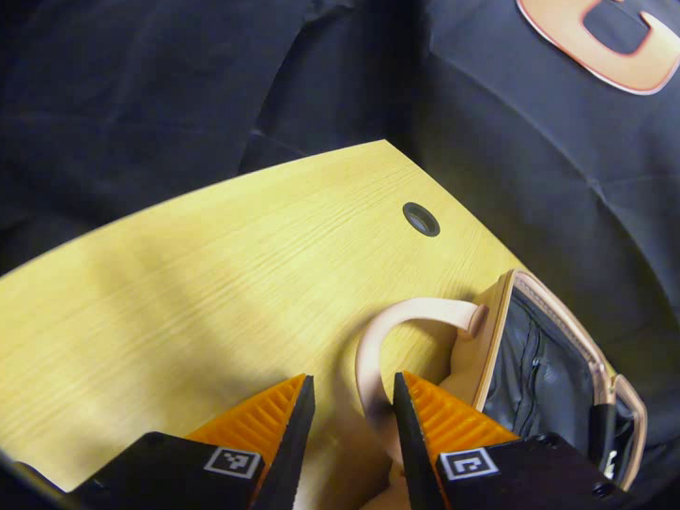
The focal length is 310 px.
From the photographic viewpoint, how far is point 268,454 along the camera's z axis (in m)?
0.07

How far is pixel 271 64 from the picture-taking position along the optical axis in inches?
12.92

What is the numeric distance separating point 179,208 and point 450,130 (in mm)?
364

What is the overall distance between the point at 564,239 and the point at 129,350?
49.2 centimetres

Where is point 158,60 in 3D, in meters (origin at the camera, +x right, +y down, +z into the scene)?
(-0.243, -0.278, 0.247)

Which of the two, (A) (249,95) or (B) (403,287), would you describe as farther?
(A) (249,95)

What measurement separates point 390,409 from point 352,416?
0.082ft

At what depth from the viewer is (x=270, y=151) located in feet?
1.70

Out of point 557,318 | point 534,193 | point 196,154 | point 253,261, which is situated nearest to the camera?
point 253,261

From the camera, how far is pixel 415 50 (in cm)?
31.4

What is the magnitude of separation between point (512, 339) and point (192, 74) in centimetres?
48.6

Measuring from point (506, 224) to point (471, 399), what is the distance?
1.182 feet

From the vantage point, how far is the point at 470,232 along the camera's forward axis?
366mm

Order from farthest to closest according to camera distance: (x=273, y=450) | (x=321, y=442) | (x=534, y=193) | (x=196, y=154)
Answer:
(x=196, y=154)
(x=534, y=193)
(x=321, y=442)
(x=273, y=450)

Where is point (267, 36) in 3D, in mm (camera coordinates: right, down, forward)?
(-106, -328, 285)

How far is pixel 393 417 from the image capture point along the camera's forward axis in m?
0.12

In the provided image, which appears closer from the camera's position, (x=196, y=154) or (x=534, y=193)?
(x=534, y=193)

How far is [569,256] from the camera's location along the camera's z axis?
0.35 meters

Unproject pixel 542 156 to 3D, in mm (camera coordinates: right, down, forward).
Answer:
(266, -149, 309)

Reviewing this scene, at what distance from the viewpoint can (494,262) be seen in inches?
13.75

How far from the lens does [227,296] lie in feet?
0.49

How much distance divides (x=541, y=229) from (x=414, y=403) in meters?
0.39

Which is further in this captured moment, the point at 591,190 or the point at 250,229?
the point at 591,190
